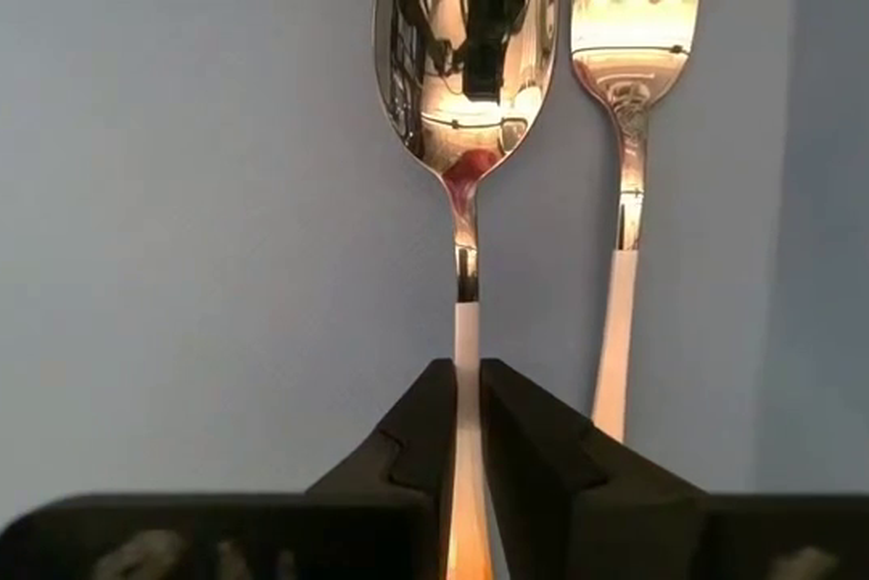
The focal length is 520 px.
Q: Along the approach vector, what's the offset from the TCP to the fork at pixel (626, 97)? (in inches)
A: Looks like 0.9 in.
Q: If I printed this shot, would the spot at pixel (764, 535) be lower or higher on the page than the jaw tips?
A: In the shot, the spot at pixel (764, 535) appears lower than the jaw tips.
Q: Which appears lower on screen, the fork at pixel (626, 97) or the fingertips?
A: The fingertips are lower in the image.
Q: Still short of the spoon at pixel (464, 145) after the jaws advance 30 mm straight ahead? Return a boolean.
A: false
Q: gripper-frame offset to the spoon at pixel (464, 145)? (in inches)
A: Go 0.1 in to the left, 1.8 in up and 0.6 in forward.
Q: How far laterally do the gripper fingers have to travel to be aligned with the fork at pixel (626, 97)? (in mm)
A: Should be 33 mm to the right.
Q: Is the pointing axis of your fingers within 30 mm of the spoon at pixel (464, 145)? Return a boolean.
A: false
